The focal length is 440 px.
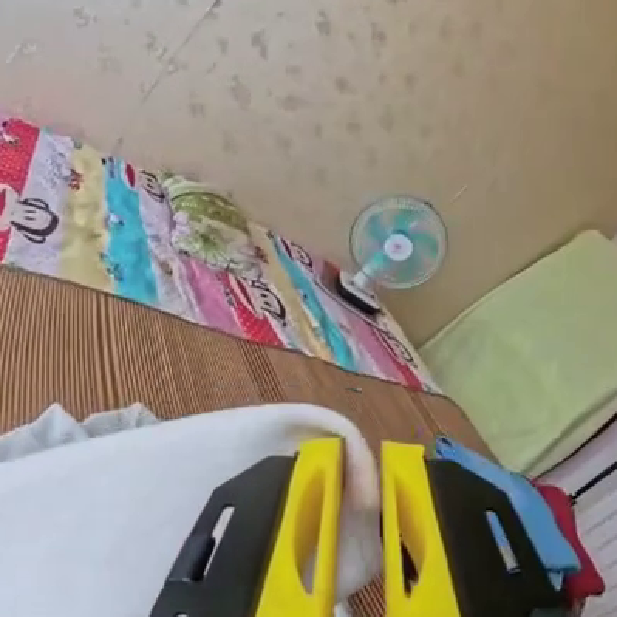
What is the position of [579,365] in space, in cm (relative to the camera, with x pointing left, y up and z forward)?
(-153.5, -24.4, 218.6)

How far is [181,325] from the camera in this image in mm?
937

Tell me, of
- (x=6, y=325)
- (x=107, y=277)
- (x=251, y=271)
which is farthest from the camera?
(x=251, y=271)

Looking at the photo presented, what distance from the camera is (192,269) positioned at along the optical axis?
1212 mm

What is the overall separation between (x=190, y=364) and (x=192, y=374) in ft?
0.112

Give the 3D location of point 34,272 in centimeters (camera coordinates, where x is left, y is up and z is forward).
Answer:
(50.6, 9.7, 75.3)

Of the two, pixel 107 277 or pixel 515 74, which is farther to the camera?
pixel 515 74

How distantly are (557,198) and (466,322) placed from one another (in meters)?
0.964

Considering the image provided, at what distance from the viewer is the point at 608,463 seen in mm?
2270

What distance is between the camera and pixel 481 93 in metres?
1.743

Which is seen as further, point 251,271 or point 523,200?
point 523,200

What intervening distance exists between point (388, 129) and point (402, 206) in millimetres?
345

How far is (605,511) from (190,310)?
283.1 centimetres

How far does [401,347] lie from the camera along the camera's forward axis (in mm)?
1772

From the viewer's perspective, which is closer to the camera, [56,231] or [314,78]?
[56,231]

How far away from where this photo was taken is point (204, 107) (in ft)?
4.810

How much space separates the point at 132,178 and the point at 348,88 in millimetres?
817

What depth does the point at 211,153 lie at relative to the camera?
5.171 feet

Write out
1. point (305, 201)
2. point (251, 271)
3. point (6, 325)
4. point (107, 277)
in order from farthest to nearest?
point (305, 201)
point (251, 271)
point (107, 277)
point (6, 325)

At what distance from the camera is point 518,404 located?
7.545ft

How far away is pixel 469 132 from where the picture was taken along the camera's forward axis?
186.3 centimetres

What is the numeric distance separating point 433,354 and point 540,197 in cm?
118.4

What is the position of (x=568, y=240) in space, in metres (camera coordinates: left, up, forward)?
(-1.679, 0.553, 2.631)
